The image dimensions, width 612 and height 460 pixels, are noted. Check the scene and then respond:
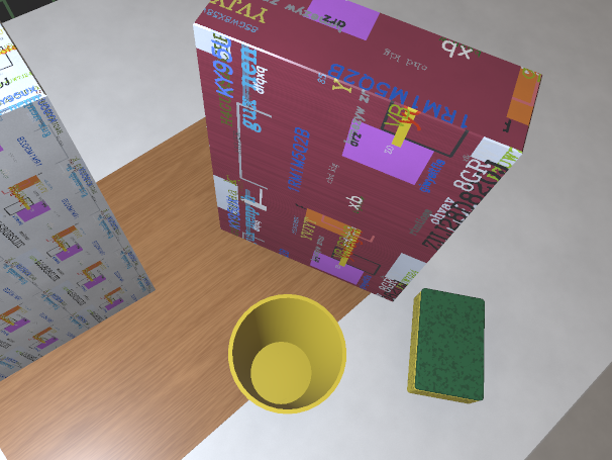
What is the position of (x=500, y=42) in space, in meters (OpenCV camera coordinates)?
(0.258, -0.248, 0.663)

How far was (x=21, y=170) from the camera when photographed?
0.251 m

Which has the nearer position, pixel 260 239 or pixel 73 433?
pixel 73 433

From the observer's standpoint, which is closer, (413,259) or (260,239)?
(413,259)

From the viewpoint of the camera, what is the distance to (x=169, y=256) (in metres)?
0.493

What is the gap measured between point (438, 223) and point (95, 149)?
14.91 inches

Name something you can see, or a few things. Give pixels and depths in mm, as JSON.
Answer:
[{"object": "box", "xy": [349, 127], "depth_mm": 293}, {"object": "sponge", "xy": [447, 347], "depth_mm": 451}, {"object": "cup", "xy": [287, 354], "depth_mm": 460}]

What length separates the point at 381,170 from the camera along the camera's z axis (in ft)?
1.039

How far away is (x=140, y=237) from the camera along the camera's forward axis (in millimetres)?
499

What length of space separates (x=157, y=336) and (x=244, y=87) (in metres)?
0.262

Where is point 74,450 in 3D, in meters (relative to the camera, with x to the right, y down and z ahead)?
(-0.191, 0.181, 0.415)

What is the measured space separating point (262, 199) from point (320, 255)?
8.6cm

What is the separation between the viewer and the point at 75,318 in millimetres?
422

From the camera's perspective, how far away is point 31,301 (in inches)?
14.08

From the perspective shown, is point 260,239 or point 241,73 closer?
point 241,73

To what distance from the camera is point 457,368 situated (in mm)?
443

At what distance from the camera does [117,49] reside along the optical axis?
1.954 ft

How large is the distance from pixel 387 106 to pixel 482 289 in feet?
1.010
